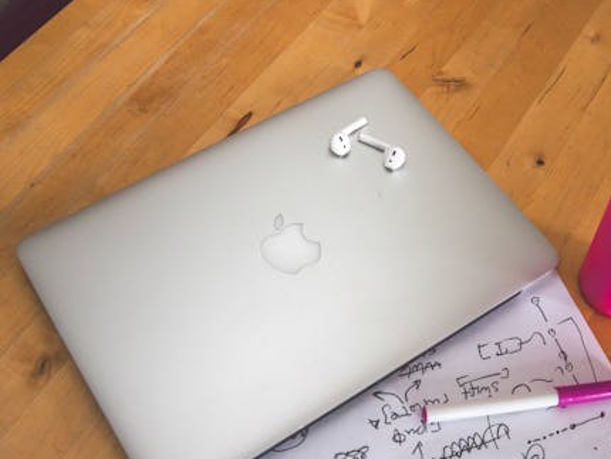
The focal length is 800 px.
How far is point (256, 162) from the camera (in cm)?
55.7
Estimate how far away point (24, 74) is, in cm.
64.0
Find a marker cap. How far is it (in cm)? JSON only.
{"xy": [594, 391], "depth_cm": 53.8}
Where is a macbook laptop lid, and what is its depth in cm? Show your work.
Location: (279, 279)
Edges: (83, 368), (492, 181)
Size in the image = √((492 − 83)² + (368 − 181)²) = 450 px
Real size ≈ 29.5 cm
Distance = focal length × real size / size in the image = 800 × 29.5 / 450 = 52.4 cm
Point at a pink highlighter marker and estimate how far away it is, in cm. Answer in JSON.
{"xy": [530, 401], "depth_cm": 53.5}
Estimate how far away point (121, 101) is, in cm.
63.9
